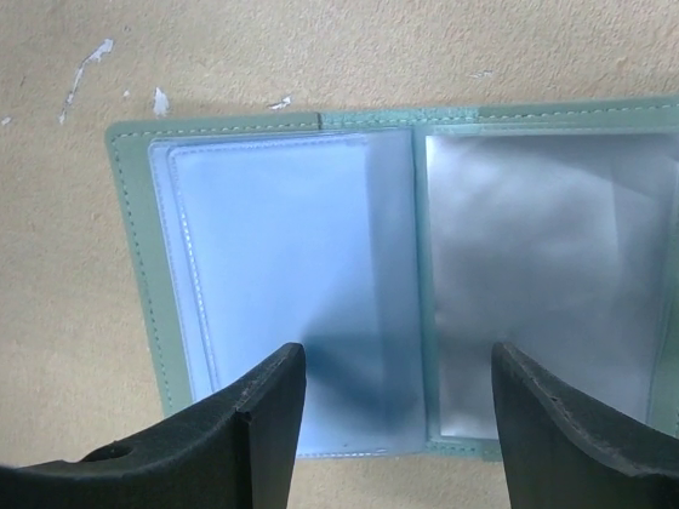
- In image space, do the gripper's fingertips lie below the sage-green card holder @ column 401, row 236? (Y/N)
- Y
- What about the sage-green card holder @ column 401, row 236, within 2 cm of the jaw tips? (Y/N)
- N
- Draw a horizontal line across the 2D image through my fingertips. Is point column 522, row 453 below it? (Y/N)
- Y
